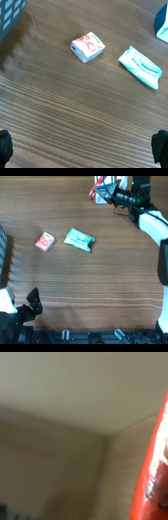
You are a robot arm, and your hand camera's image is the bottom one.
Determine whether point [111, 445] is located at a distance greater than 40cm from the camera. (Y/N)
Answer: Y.
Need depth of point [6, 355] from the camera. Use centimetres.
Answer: 47.7cm.
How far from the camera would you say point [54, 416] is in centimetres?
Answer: 83.4cm.
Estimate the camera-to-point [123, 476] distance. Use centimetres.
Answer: 63.2cm.
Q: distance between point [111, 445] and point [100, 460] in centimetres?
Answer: 10.9cm.
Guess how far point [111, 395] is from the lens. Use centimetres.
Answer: 52.2cm.
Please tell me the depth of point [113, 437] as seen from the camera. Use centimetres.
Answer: 82.3cm.
